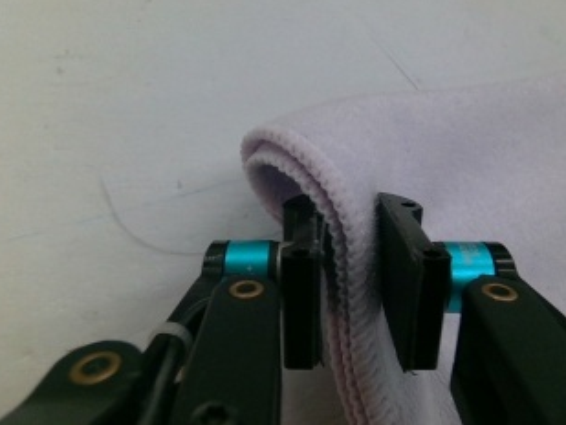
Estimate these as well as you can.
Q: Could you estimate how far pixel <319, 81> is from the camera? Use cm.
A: 18.2
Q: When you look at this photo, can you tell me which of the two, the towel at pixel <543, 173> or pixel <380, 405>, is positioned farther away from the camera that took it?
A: towel at pixel <543, 173>
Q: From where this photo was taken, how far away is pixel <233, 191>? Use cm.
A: 14.1
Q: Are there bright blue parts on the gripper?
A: Yes, there are bright blue parts on both sides of the gripper.
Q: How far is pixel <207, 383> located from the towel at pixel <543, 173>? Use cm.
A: 18.3
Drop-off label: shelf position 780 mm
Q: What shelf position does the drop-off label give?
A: 780 mm
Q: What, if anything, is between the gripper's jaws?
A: A folded edge of pale purple cloth is between the jaws.
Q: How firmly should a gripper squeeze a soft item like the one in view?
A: Gently but securely
